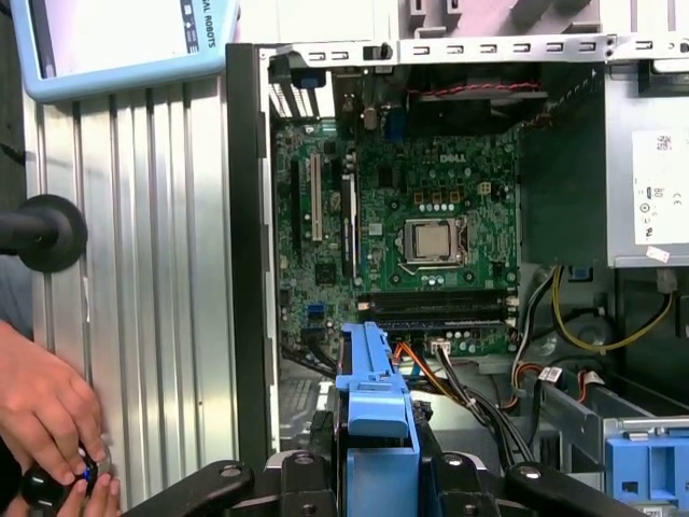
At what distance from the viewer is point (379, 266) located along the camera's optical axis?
1.421ft

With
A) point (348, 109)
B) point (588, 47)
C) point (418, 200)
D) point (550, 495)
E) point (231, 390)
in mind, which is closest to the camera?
point (550, 495)

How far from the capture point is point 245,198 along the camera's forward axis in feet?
0.92

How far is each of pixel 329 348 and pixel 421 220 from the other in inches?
6.26

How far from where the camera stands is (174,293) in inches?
17.97

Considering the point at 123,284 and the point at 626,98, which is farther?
the point at 123,284

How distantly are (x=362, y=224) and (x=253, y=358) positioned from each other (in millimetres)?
199

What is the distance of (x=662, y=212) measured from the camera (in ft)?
0.95

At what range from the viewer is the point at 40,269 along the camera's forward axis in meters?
0.45

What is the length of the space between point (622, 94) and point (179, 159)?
40.1cm

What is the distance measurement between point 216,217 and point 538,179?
324 mm

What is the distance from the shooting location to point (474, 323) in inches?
16.84

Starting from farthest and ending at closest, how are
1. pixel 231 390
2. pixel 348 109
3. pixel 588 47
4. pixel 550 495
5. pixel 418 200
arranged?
pixel 231 390 → pixel 418 200 → pixel 348 109 → pixel 588 47 → pixel 550 495

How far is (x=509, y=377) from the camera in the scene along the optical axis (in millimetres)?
445

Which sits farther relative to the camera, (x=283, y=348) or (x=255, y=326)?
(x=283, y=348)

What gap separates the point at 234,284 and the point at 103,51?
1.041 feet

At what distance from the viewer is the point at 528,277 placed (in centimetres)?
44.3

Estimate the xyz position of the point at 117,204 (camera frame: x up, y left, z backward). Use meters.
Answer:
(0.064, 0.244, -0.456)

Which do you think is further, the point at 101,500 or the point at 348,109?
the point at 101,500

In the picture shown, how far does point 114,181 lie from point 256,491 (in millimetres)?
443

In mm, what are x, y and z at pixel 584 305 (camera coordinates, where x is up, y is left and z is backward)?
(-44, -251, -443)

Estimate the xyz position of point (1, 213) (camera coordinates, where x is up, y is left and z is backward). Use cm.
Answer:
(4.7, 32.5, -39.9)

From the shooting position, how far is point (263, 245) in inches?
11.10
